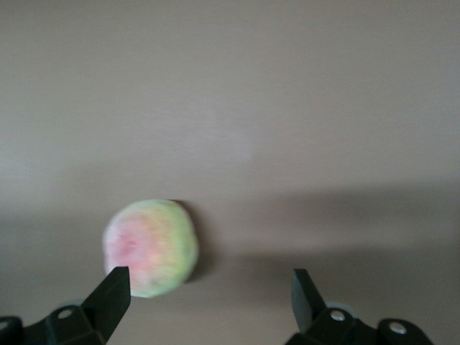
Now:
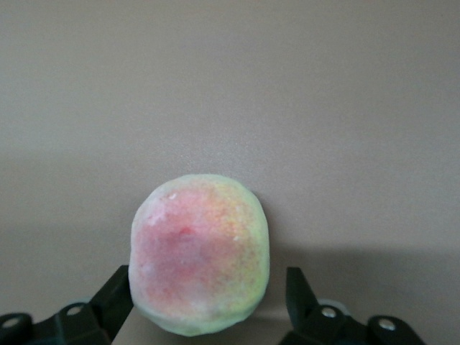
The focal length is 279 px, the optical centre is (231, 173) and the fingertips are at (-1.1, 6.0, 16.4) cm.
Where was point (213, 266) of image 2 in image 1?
[149, 260]
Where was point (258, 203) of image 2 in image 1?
[181, 213]
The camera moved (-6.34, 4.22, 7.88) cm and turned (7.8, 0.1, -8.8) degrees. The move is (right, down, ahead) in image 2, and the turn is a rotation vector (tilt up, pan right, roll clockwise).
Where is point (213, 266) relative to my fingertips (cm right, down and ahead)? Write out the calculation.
Same point in image 1: (149, 260)
Lens distortion: small
Without the rotation = (149, 260) rotated by (-7.8, -0.1, 8.8) degrees = (128, 289)
Parallax in x = 128 - 213 = -85 px
Pixels from centre = 128 - 231 = -103 px
Depth = (focal length * move right - pixels from centre * move ahead) / parallax = (279 * (-6.34) - (-103) * 7.88) / (-85) = (-1768.86 - (-811.64)) / (-85) = -957.22 / (-85) = 11.3 cm
Right of the camera = (x - centre x) * depth / focal length = (213 - 231) * 11.3 / 279 = -0.7 cm
Down from the camera = (y - centre y) * depth / focal length = (266 - 173) * 11.3 / 279 = 3.8 cm
From the fingertips = (right, down, depth) - fingertips = (-0.7, 3.8, 11.3) - (-1.1, 6.0, 16.4) = (0.4, -2.2, -5.1) cm
Is that point where the fingertips would close? no
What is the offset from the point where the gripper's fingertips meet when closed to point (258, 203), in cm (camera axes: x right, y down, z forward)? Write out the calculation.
Same point in image 1: (181, 213)
Lens distortion: small
Without the rotation = (181, 213) rotated by (-7.8, -0.1, 8.8) degrees = (170, 244)
Parallax in x = 170 - 258 = -88 px
Pixels from centre = 170 - 231 = -61 px
Depth = (focal length * move right - pixels from centre * move ahead) / parallax = (279 * (-6.34) - (-61) * 7.88) / (-88) = (-1768.86 - (-480.68)) / (-88) = -1288.18 / (-88) = 14.6 cm
Right of the camera = (x - centre x) * depth / focal length = (258 - 231) * 14.6 / 279 = 1.4 cm
Down from the camera = (y - centre y) * depth / focal length = (203 - 173) * 14.6 / 279 = 1.6 cm
From the fingertips = (right, down, depth) - fingertips = (1.4, 1.6, 14.6) - (-1.1, 6.0, 16.4) = (2.5, -4.4, -1.8) cm
Is that point where the fingertips would close? no
